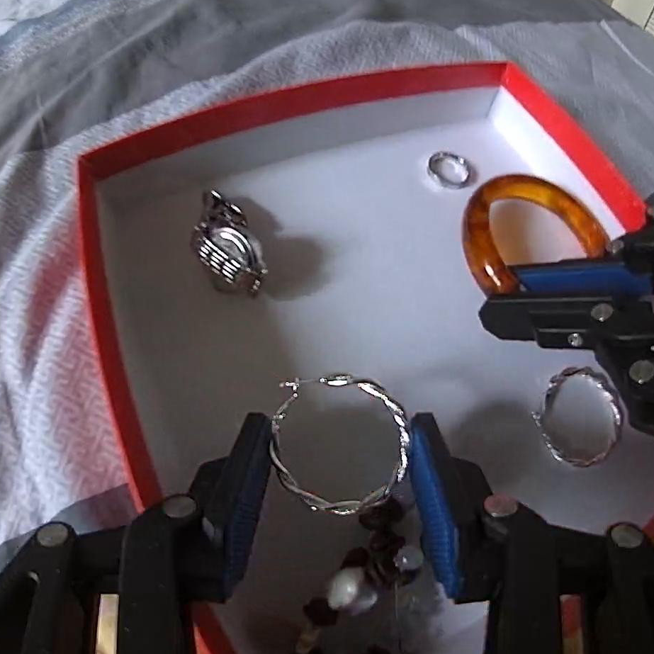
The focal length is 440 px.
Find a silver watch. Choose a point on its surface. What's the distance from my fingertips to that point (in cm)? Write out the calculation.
Where the fingertips would meet: at (340, 424), depth ≈ 13.1 cm
Silver watch: at (229, 254), depth ≈ 14.7 cm
Forward = object depth − fingertip depth = 14.7 − 13.1 = 1.6 cm
Right of the fingertips ≈ -3.9 cm
Down from the fingertips ≈ -5.5 cm
Distance = √(forward² + right² + down²) = √(1.6² + (-3.9)² + (-5.5)²) = 6.9 cm
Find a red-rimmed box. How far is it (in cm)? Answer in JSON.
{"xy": [100, 288], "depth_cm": 11.9}
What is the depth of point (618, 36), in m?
0.318
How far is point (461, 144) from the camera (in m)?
0.202
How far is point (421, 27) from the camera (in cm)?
24.0
